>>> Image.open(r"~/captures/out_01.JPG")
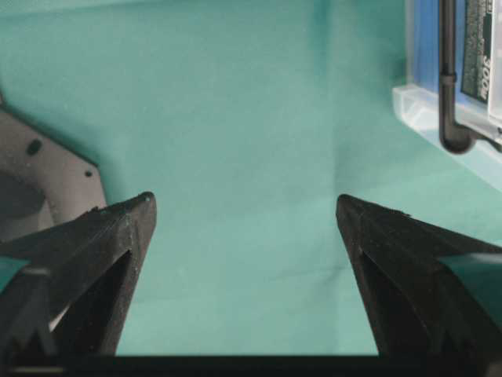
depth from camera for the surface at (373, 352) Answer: 51.0 cm.
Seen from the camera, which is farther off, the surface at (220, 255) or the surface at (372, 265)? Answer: The surface at (220, 255).
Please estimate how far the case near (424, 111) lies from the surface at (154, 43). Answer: 20.1 cm.
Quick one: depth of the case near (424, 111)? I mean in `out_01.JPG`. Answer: 36.2 cm.
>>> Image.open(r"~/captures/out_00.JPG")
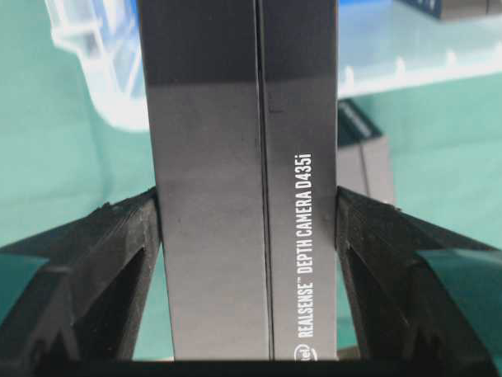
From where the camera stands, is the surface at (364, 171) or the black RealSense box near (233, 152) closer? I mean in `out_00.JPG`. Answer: The black RealSense box near (233, 152).
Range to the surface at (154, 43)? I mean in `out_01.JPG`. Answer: 35.8 cm.
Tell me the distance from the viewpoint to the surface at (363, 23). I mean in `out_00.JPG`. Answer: 38.4 cm.
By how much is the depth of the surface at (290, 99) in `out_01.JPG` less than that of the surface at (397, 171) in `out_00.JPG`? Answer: 12.8 cm.
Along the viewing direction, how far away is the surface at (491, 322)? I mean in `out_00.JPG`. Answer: 9.0 cm.
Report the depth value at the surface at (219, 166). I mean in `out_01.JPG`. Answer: 40.2 cm.
